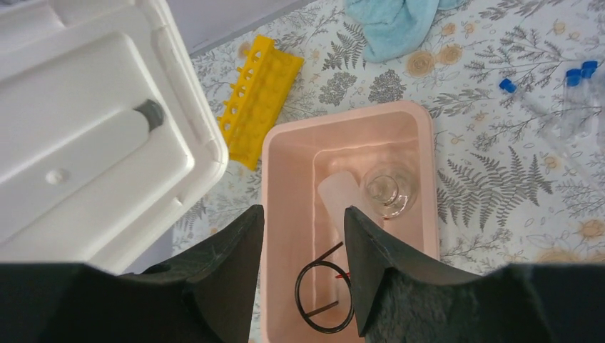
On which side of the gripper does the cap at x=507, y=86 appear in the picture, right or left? Right.
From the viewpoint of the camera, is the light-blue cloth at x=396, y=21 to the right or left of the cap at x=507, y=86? Left.
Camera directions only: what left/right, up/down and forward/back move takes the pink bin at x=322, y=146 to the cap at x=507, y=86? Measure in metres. Right 0.229 m, up 0.069 m, back 0.069 m.
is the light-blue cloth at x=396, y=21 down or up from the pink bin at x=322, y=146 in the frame Up.
